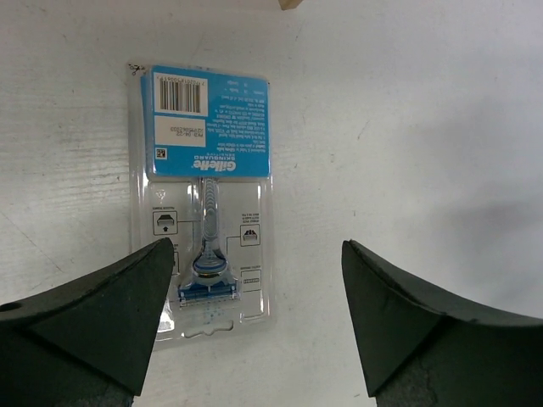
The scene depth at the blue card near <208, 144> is 22.0 cm.
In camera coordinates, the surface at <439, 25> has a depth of 34.6 cm.
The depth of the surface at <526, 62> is 41.4 cm.
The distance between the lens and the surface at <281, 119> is 26.7 cm.
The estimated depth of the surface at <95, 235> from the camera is 21.2 cm.
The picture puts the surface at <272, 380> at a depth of 26.6 cm.
